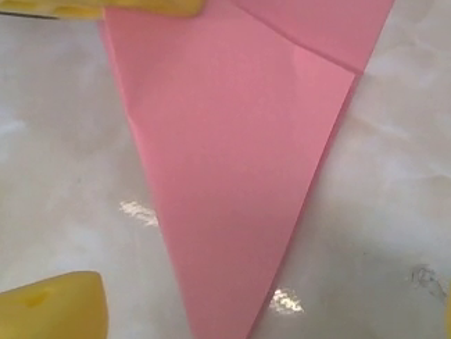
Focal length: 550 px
[request] Tell me how much farther the gripper must advance to line up with the paper at (x=247, y=129). (Unit: cm) Format: JSON
[reply] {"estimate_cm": 7}
